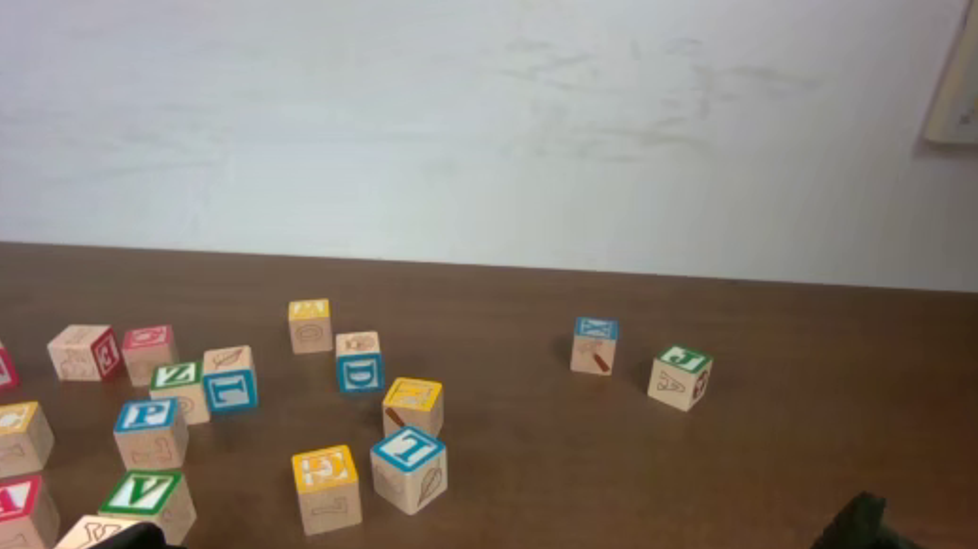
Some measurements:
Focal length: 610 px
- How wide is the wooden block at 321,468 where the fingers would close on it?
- 3.0 cm.
